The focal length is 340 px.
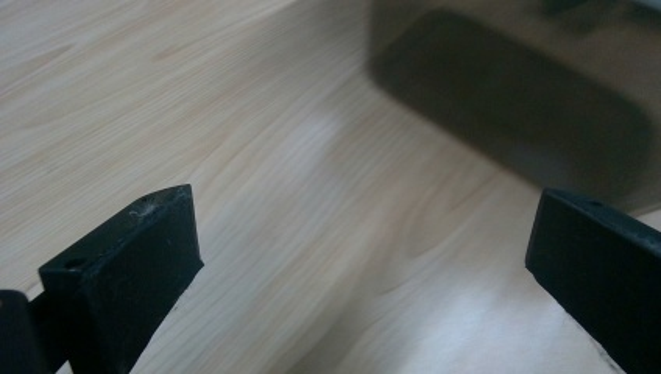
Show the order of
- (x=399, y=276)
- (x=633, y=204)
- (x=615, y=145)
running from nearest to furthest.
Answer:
(x=399, y=276)
(x=633, y=204)
(x=615, y=145)

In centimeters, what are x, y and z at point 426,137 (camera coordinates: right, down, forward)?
(6.6, -3.4, 23.3)

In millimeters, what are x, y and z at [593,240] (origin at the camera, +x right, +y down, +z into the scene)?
(53, 11, 68)

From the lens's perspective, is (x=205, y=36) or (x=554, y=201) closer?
(x=554, y=201)

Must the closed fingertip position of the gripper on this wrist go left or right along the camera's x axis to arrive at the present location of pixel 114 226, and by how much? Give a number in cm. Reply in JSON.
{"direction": "left", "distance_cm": 5.1}

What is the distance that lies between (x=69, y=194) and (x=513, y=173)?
0.277m

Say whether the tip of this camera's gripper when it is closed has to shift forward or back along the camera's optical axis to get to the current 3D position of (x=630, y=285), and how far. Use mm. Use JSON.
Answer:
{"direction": "back", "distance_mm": 52}

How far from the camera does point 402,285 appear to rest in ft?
0.608

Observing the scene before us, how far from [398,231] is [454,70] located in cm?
14.7

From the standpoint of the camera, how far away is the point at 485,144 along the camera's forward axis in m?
0.234

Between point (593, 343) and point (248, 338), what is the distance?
17.9cm

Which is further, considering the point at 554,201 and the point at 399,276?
the point at 399,276

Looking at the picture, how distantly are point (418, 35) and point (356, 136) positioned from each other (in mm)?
123

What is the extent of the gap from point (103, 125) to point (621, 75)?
15.61 inches

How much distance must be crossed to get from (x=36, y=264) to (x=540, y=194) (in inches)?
11.67

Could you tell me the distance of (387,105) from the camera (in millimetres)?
245

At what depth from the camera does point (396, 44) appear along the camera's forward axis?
27.8cm

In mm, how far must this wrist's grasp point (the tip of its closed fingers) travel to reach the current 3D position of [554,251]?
56

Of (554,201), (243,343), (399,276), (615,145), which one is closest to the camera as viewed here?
(554,201)

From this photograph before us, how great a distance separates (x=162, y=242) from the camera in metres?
0.070

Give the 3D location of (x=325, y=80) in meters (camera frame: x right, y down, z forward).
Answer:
(-0.004, -0.080, 0.253)

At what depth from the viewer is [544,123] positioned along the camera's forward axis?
9.69 inches

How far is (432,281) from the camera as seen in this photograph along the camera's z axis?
0.187 metres

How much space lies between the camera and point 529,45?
11.30 inches

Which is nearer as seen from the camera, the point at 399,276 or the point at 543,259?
the point at 543,259

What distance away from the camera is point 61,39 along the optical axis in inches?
10.12

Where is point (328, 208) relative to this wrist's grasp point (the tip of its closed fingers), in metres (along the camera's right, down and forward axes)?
(-0.011, 0.005, 0.091)
